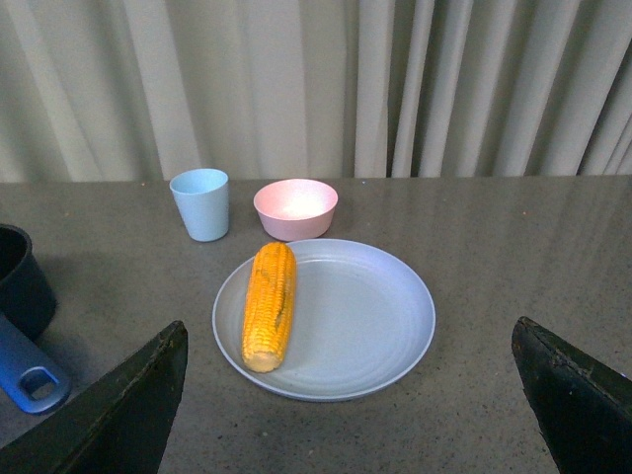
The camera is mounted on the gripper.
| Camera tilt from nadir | 57 deg |
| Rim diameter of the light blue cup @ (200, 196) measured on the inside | 7.0 cm |
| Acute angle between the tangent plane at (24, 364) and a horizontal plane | 6 deg |
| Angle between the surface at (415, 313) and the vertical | 50 deg |
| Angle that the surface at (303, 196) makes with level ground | 58 deg |
